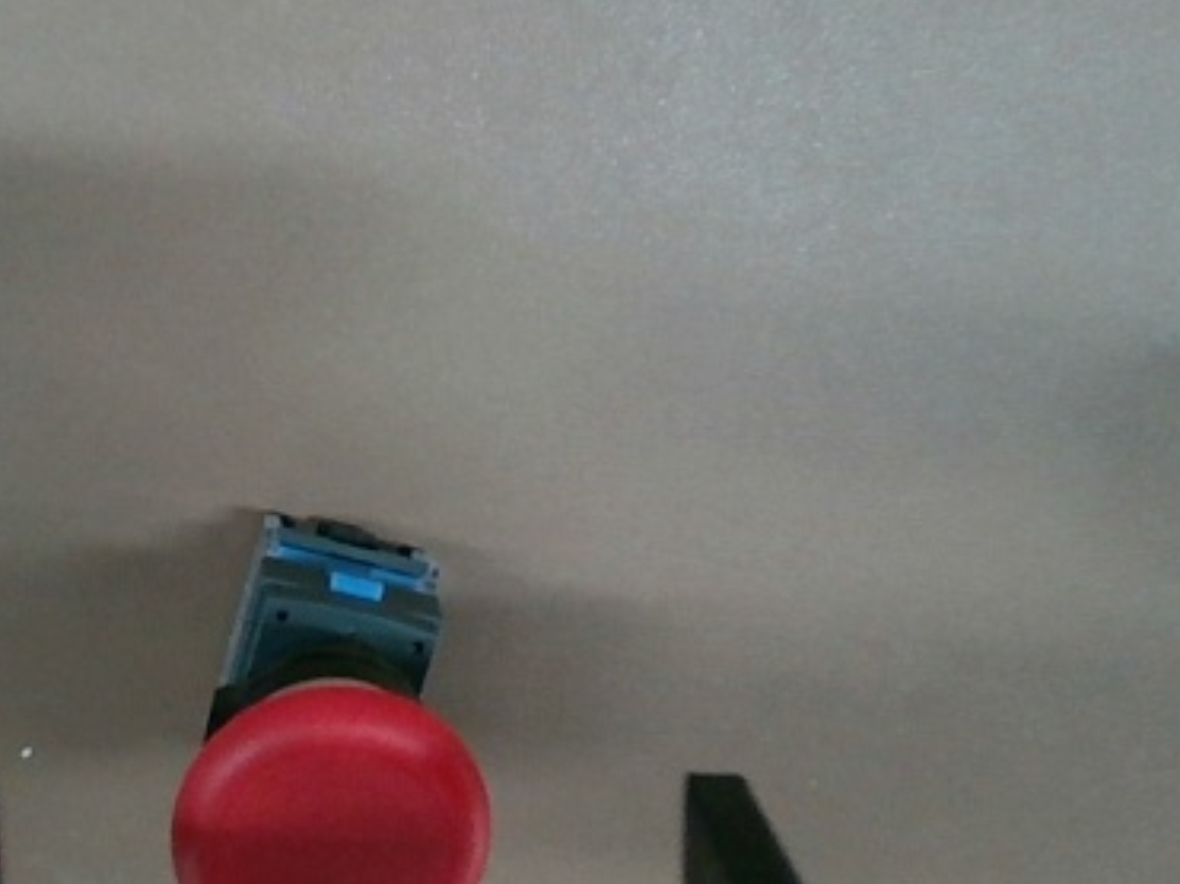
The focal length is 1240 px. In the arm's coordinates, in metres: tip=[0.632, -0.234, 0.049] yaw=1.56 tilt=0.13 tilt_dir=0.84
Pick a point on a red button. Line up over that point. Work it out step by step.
Red button: pixel (335, 821)
Going straight down, the gripper lands at: (346, 813)
Error right in the image: about -0.002 m
Error up in the image: about 0.011 m
Image right, in the arm's axes = (cos(yaw), sin(yaw)) = (cos(1.56), sin(1.56)) = (0.011, 1.000)
Image up, in the arm's axes = (-sin(yaw), cos(yaw)) = (-1.000, 0.011)
Move = error right * image right + error up * image up = -0.002 * (0.011, 1.000) + 0.011 * (-1.000, 0.011) = (-0.011, -0.002) m
Target = tip + move = (0.632, -0.234) + (-0.011, -0.002) = (0.621, -0.236) m
Distance to move = sqrt((-0.011)^2 + (-0.002)^2) = 0.011 m
Lined up already (within 0.02 m)? 0.011 < 0.02, so yes
